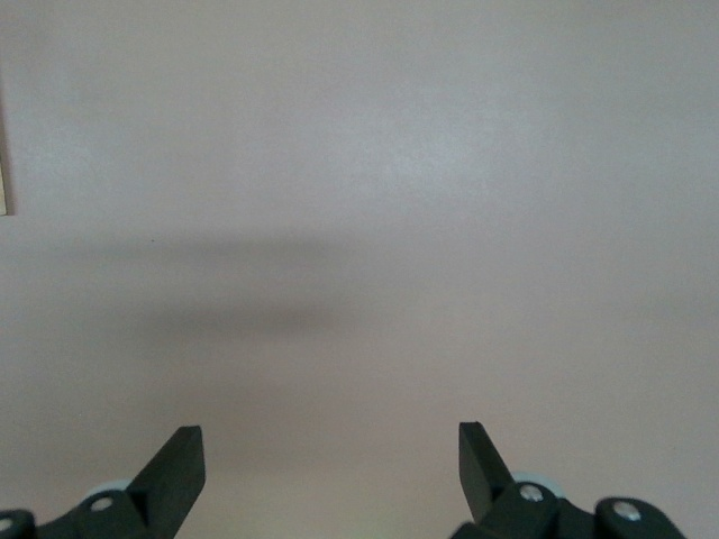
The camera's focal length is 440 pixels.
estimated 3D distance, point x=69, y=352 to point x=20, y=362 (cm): 6.9
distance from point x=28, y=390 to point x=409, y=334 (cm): 54.1
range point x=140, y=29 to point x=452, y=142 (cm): 41.1
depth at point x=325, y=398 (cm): 62.0
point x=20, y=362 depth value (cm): 59.8
